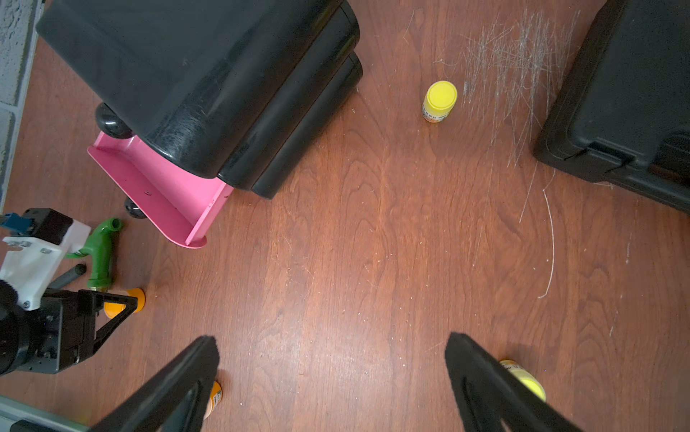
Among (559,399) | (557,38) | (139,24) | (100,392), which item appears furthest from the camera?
(100,392)

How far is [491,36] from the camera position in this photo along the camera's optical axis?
305 mm

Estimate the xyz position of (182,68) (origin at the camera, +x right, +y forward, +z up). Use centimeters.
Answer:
(-10.3, 16.3, 9.1)

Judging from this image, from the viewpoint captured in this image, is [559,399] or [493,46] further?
[493,46]

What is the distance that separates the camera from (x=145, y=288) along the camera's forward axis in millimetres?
361

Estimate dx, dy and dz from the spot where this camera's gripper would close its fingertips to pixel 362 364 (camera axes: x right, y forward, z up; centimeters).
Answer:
(3.4, 20.4, -12.4)

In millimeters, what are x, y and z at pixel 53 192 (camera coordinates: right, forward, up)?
(-469, 402, 32)

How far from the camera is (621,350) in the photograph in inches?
9.97

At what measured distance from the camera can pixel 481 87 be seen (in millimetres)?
301

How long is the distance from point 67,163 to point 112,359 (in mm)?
306

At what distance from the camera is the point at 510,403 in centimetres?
6.7

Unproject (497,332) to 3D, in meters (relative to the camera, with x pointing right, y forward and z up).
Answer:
(0.185, 0.275, -0.127)

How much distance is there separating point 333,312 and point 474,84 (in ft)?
1.06

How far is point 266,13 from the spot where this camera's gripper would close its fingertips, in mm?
199

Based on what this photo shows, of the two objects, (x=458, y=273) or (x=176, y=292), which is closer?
(x=458, y=273)

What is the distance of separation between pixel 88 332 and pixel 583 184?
1.936ft

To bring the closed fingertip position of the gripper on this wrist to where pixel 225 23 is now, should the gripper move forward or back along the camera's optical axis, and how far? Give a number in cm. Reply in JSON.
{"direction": "forward", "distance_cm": 6.8}

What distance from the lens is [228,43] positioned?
165 millimetres

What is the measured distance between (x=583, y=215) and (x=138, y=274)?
586 mm

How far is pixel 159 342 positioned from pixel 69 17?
358 mm

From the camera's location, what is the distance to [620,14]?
217 millimetres

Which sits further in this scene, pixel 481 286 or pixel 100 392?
pixel 100 392

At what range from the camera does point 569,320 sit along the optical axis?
263 millimetres

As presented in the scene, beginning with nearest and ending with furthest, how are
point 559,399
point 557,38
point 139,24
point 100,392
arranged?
point 139,24 < point 559,399 < point 557,38 < point 100,392

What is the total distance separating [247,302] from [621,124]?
1.417 ft

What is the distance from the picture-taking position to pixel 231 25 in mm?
164

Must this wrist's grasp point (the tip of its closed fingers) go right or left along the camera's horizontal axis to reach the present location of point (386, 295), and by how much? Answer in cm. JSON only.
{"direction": "right", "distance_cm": 6.3}
